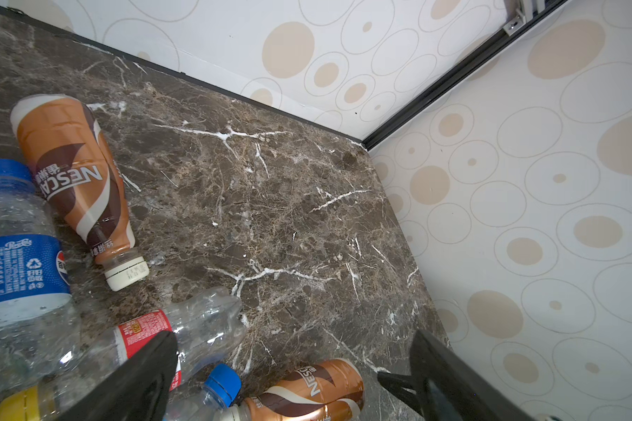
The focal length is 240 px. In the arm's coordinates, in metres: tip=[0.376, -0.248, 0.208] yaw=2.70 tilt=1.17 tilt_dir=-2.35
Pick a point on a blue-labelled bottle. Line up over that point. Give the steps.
Blue-labelled bottle: at (17, 314)
Going straight down, the gripper lands at: (161, 367)
Offset right in the image ≈ -0.102 m
Offset up in the image ≈ 0.022 m
Image right, in the arm's axes = (cos(yaw), sin(yaw)) = (cos(2.70), sin(2.70)) = (-0.904, 0.427)
Image up, in the arm's axes = (-sin(yaw), cos(yaw)) = (-0.427, -0.904)
Move = offset right × image right + offset up × image up = -0.102 × (-0.904, 0.427) + 0.022 × (-0.427, -0.904) = (0.083, -0.063) m
Target = tip + move = (0.376, -0.248) + (0.083, -0.063) = (0.459, -0.311) m
Length of the move = √(0.083² + (-0.063)²) = 0.104 m
Lined up before moving (within 0.02 m)? 0.104 ≥ 0.02, so no
